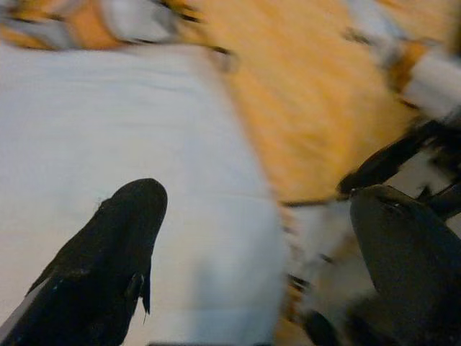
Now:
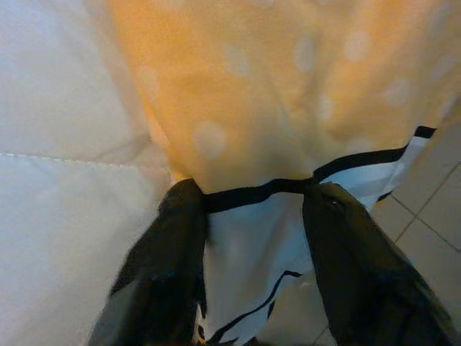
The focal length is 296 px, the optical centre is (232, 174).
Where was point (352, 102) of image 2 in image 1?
[320, 168]
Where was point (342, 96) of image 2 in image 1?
[316, 166]
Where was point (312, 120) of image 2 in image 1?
[310, 173]
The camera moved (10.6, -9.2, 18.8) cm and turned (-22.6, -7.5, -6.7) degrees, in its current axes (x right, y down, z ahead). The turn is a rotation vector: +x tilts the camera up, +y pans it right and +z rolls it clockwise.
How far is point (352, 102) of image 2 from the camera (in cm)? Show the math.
Same point in image 1: (320, 168)
Lens distortion: small
Without the rotation = (320, 168) rotated by (22.6, 7.5, 6.7) degrees = (382, 55)
Disparity in y = 55 − 102 = -47 px
Pixels from centre = 55 − 174 = -119 px
Depth = (focal length × move down − pixels from centre × move ahead) / disparity = (296 × (-9.2) − (-119) × 18.8) / (-47) = (-2723.2 − (-2237.2)) / (-47) = -486 / (-47) = 10.3 cm
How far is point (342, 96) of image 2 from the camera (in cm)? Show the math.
Same point in image 1: (316, 166)
Lens distortion: small
Without the rotation = (316, 166) rotated by (22.6, 7.5, 6.7) degrees = (378, 52)
Disparity in y = 52 − 96 = -44 px
Pixels from centre = 52 − 174 = -122 px
Depth = (focal length × move down − pixels from centre × move ahead) / disparity = (296 × (-9.2) − (-122) × 18.8) / (-44) = (-2723.2 − (-2293.6)) / (-44) = -429.6 / (-44) = 9.8 cm
